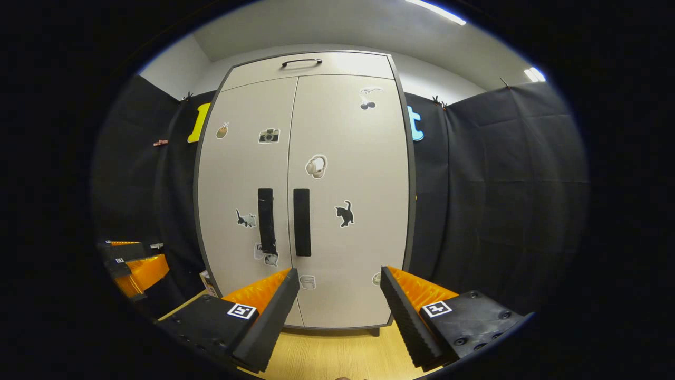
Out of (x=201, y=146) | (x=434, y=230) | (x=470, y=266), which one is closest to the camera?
(x=201, y=146)

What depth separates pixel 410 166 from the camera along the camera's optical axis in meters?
0.34

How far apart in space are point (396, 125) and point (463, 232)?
878 mm

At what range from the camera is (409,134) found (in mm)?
338

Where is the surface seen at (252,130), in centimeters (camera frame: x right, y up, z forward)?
(-19.9, 16.8, 33.1)

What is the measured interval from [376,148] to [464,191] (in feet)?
2.72

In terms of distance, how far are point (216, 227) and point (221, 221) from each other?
0.090 feet

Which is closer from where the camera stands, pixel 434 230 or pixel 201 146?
pixel 201 146

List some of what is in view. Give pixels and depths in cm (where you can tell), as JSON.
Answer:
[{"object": "shoe cabinet", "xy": [303, 190], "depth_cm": 30.7}, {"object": "wooden tabletop", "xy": [337, 353]}]

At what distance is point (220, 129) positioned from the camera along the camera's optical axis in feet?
1.06

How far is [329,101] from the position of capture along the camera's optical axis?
1.098 feet

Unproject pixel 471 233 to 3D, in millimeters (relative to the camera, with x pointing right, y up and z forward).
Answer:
(772, -256, 737)

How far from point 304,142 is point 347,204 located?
174mm

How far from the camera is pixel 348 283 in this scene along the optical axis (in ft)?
1.17

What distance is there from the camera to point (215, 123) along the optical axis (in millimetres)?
321

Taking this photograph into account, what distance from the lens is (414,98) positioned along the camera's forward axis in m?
0.91

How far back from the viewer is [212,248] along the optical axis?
34.0cm

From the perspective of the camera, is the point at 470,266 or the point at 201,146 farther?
the point at 470,266
